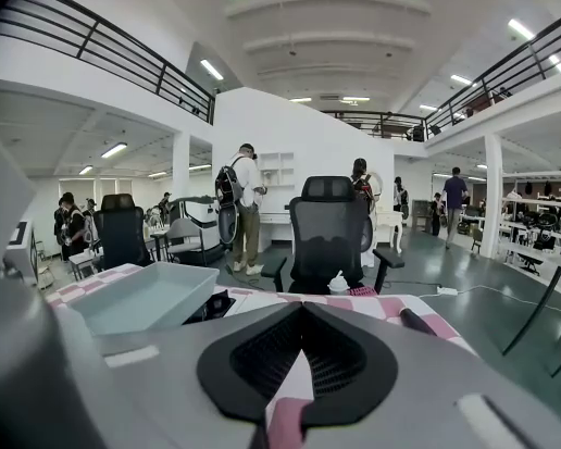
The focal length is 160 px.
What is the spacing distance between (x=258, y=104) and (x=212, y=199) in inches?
91.95

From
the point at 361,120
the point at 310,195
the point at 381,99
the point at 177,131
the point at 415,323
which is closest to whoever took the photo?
the point at 415,323

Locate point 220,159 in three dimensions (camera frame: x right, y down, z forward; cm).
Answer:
(-140.7, -148.6, 361.3)

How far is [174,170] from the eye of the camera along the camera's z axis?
296.6cm

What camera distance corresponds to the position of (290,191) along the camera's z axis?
3.263 metres

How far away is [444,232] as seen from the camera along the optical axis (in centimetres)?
397.3

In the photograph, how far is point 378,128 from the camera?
4180 millimetres

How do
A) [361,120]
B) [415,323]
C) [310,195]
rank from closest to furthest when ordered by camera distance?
[415,323] → [310,195] → [361,120]

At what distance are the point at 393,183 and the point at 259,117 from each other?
10.326 ft

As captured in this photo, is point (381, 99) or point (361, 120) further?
point (381, 99)

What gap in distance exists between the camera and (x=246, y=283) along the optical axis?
200.8cm

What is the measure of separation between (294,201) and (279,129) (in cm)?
275.1

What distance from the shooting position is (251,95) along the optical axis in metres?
3.260

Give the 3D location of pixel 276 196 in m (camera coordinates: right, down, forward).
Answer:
(-0.084, -0.579, 3.355)

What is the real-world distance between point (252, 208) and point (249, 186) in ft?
0.936

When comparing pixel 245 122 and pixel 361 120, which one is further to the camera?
pixel 361 120

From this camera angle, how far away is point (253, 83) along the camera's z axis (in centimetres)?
530.1

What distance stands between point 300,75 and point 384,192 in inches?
231.07

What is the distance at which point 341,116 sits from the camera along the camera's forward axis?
448.2 centimetres

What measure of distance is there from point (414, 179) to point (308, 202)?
19.943 ft

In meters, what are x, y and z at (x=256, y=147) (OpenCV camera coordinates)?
(-0.546, -1.635, 3.346)

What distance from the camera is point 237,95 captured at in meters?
3.345

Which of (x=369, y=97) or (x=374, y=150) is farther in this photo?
(x=369, y=97)
